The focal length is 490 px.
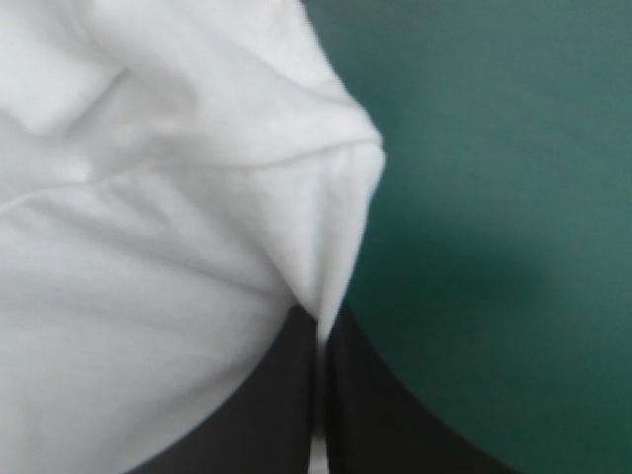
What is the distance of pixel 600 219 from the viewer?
0.379 feet

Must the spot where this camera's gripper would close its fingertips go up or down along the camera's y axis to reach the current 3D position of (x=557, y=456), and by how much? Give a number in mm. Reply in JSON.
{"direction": "down", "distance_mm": 33}

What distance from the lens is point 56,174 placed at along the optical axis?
0.116 meters

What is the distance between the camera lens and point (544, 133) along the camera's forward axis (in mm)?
110

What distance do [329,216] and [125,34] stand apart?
59 mm

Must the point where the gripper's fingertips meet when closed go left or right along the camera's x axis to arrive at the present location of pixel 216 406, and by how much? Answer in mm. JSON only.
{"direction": "left", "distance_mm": 27}

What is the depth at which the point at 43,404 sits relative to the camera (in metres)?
0.129

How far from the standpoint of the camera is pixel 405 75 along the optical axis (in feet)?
0.354

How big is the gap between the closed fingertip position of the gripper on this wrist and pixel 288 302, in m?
0.013

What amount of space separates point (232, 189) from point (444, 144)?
49 mm

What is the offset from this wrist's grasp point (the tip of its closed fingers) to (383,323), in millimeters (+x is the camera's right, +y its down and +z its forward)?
(16, -4, 1)

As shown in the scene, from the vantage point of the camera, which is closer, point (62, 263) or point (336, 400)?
point (336, 400)

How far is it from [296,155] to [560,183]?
61mm

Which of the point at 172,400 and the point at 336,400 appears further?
the point at 172,400

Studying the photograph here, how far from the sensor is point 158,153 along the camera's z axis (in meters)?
0.113

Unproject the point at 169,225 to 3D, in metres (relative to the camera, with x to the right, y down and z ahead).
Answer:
(-0.035, 0.003, 0.116)

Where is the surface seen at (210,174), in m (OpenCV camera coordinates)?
(-0.024, -0.009, 0.112)

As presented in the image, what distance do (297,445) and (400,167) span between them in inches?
2.59

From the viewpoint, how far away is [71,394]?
12.8cm

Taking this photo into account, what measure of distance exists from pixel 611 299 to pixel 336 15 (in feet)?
0.310

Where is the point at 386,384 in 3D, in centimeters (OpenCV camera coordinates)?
(1.2, 2.9, 8.4)

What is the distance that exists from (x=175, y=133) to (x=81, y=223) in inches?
1.29

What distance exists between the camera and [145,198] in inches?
4.54

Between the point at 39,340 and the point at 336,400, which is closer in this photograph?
the point at 336,400

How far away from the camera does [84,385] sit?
0.127m
